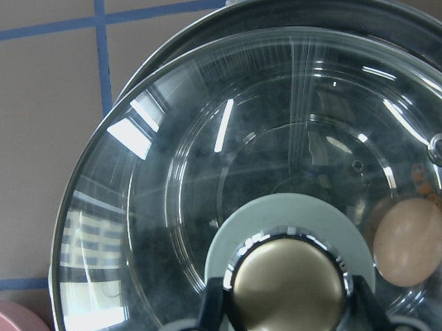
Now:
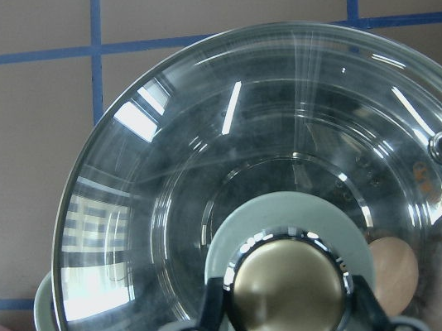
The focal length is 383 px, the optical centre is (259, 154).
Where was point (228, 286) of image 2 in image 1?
moved
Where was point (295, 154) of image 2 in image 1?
[311, 116]
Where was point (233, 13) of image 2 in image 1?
out of view
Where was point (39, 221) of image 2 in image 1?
[51, 199]
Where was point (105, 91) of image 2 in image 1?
[111, 63]
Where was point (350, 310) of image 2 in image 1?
on the gripper
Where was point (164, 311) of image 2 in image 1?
[182, 280]
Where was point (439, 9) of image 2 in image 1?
out of view
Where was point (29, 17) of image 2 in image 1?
out of view
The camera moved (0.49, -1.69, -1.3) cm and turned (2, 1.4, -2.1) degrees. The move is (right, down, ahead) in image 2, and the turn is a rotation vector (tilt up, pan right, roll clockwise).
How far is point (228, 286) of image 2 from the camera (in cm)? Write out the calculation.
In image 1: it moved, so can't triangulate
Depth ≈ 14.9 cm
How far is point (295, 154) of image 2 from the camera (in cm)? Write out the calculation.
In image 1: (311, 116)
Lens distortion: small
Without the rotation = (311, 116) rotated by (-2, -1.4, 2.1) degrees = (302, 131)
Shift in y = 131 - 154 = -23 px
Pixels from centre = 131 - 154 = -23 px
Depth = (focal length * move down - pixels from centre * move ahead) / shift = (383 * (-1.69) - (-23) * (-1.3)) / (-23) = (-647.27 - 29.9) / (-23) = -677.17 / (-23) = 29.4 cm
